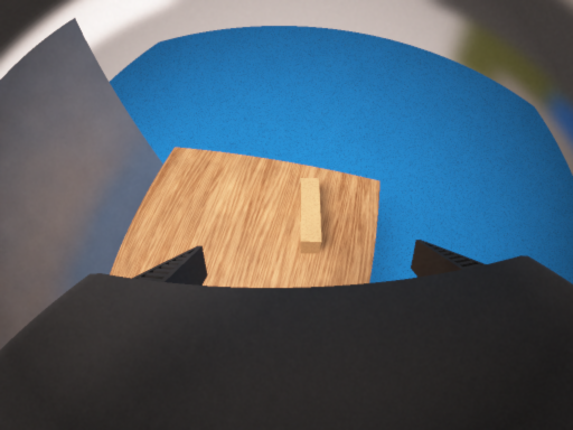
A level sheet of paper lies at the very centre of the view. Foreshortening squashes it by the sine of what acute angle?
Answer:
around 63 degrees
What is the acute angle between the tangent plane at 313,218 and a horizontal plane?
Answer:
around 0 degrees
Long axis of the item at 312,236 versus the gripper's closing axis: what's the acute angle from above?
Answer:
around 88 degrees
